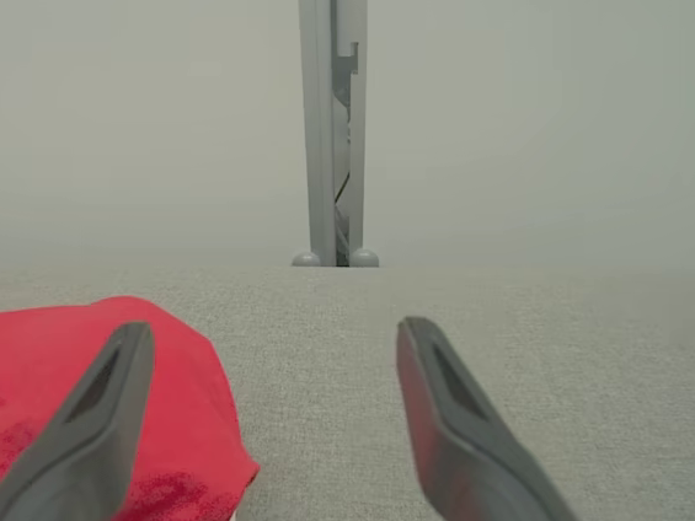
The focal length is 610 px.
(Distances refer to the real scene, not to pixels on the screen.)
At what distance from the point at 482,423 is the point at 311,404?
0.254 metres

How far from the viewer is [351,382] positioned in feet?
1.143

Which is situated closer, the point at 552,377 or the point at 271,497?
the point at 271,497

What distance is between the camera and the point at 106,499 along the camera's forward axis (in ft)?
0.256

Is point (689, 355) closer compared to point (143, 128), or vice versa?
point (689, 355)

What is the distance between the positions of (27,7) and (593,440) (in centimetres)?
71.7

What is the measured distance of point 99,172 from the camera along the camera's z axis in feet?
2.470

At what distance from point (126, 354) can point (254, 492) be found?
20.4 centimetres

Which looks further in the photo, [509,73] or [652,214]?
[652,214]

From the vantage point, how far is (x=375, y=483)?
11.08 inches

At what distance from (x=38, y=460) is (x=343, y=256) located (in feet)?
2.507

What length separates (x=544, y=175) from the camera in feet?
2.521

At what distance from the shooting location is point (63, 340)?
0.216m

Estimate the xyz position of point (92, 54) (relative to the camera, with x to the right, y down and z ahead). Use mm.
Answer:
(-302, -246, 692)

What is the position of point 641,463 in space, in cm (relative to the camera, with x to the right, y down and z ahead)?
(14.0, 9.8, 30.4)

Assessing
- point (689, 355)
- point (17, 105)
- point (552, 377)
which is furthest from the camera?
point (17, 105)

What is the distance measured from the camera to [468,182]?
30.51 inches

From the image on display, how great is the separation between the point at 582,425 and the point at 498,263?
50.7cm

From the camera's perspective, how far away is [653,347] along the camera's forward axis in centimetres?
40.1

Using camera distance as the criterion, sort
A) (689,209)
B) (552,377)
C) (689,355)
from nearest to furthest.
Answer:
(552,377) → (689,355) → (689,209)

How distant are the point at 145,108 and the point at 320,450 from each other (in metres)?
0.559

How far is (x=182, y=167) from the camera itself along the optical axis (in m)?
0.755

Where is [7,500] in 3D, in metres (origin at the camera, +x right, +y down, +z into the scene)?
(-0.039, 0.028, 0.064)
